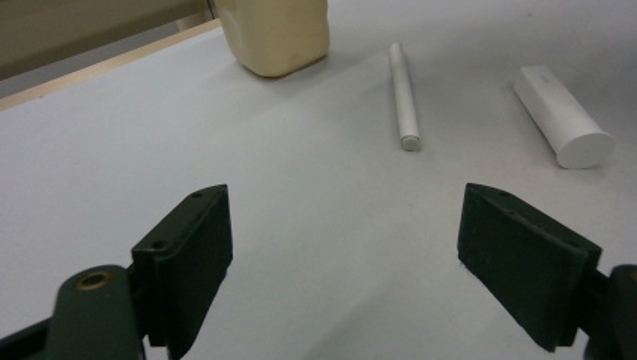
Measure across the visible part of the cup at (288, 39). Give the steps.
Actual size ~ 9.6 cm
Opposite edges: (227, 39), (329, 39)
Size in pixels = 329 - 227 = 102 px
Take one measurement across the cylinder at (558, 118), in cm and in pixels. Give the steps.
Actual size ~ 2.8 cm
Opposite edges: (542, 133), (577, 101)
Size in pixels = sqrt((577 - 542)**2 + (133 - 101)**2) = 47 px
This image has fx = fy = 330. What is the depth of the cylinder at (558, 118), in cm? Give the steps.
Depth = focal length * actual size / size in pixels = 330 * 2.8 / 47 = 19.7 cm
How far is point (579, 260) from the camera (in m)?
0.064
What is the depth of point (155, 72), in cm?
34.8
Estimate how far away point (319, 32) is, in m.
0.297
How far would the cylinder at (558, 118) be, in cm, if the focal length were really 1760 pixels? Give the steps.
Depth = focal length * actual size / size in pixels = 1760 * 2.8 / 47 = 104.9 cm
